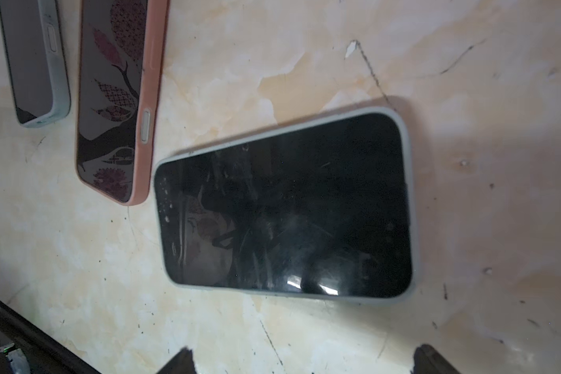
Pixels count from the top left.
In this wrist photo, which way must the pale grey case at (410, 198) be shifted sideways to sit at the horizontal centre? Left.
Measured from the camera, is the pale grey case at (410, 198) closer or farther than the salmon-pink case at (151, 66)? Closer.
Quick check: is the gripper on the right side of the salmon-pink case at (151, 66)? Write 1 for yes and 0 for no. 1
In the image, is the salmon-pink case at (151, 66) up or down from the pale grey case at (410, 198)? Up.
